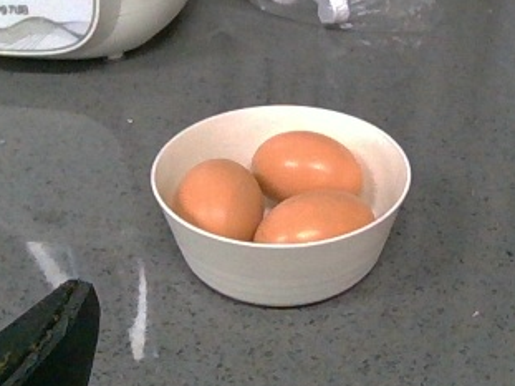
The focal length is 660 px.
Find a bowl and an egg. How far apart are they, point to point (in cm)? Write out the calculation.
Bowl: at (282, 275), depth ≈ 26.9 cm
Egg: at (315, 216), depth ≈ 27.7 cm
Gap across the image ≈ 2.7 cm
Depth gap = 27.7 - 26.9 = 0.8 cm
Total distance = √(gap across the image² + depth gap²) = √(2.7² + 0.8²) = 2.8 cm
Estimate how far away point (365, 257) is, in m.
0.282
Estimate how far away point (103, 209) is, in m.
0.354
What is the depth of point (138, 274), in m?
0.310
